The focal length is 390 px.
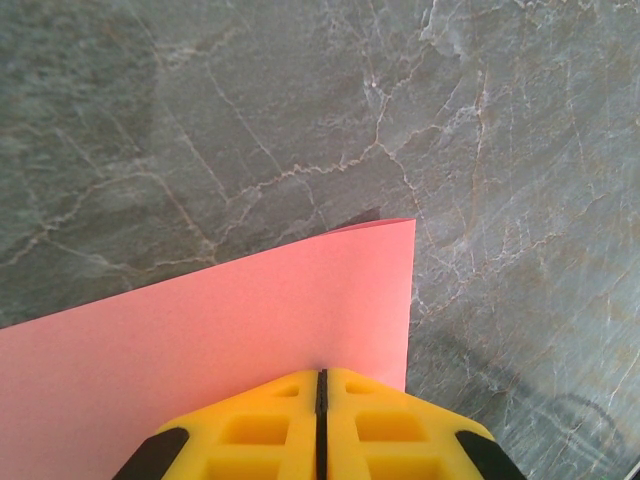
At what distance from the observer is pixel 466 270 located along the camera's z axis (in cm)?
11.2

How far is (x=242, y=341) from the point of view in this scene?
75 millimetres

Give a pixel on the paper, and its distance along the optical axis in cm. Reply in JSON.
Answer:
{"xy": [250, 315], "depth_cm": 7.5}

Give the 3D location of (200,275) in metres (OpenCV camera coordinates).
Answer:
(-0.020, 0.006, 0.068)

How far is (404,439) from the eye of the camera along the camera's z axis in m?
0.070

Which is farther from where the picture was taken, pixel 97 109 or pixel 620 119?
pixel 620 119

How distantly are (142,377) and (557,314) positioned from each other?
0.154 meters

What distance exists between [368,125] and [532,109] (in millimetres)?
57

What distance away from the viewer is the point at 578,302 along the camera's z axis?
16.4 cm

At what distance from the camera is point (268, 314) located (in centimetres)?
7.7

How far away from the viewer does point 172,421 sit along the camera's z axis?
6.6 centimetres

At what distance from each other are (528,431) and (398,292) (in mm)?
136

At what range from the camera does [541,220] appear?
126mm

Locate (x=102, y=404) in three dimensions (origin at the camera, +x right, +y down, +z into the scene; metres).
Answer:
(-0.035, 0.027, 0.065)

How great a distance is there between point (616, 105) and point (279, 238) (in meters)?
0.128

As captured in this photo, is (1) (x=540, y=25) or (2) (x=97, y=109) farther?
(1) (x=540, y=25)

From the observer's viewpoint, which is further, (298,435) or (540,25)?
(540,25)

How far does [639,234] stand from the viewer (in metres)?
0.177
